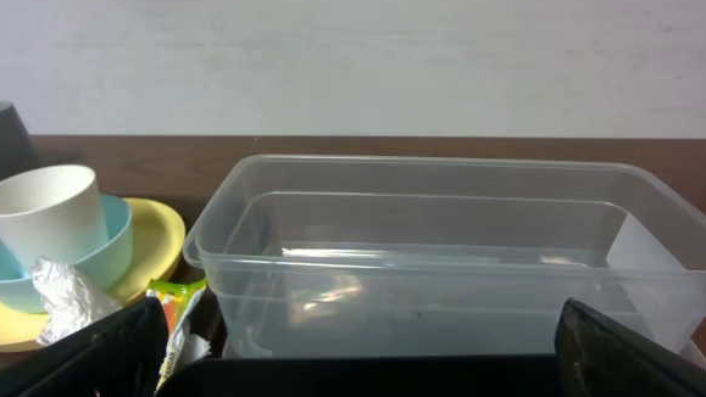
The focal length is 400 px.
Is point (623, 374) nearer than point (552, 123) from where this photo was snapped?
Yes

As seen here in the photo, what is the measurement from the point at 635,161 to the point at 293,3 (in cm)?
52.5

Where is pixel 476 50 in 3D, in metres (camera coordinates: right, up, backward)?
(0.175, 0.210, -0.554)

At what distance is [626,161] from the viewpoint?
0.549 metres

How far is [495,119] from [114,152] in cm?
57.8

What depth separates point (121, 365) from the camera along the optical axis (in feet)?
0.263

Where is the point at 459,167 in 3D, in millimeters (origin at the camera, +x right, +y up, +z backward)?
(84, 25, -313)

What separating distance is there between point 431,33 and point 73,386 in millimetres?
566

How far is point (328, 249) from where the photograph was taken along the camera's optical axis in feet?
1.204

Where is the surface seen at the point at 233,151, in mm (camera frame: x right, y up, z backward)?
(-174, 69, -578)

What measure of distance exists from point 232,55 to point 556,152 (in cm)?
49.4

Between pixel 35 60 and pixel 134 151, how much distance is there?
0.203 m

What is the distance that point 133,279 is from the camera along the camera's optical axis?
1.111 feet

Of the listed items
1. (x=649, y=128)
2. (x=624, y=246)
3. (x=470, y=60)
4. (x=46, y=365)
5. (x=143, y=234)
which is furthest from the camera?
(x=649, y=128)

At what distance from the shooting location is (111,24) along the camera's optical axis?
0.552m

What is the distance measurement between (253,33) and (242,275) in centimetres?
43.6

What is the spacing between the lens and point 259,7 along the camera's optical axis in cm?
53.3

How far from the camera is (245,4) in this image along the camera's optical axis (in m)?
0.532

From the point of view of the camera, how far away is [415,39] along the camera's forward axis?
549mm

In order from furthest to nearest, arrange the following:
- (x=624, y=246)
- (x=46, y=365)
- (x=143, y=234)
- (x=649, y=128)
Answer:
(x=649, y=128) → (x=143, y=234) → (x=624, y=246) → (x=46, y=365)

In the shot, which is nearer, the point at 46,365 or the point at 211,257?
the point at 46,365

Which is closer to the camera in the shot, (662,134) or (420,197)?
(420,197)

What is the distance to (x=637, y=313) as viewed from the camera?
22.4 centimetres
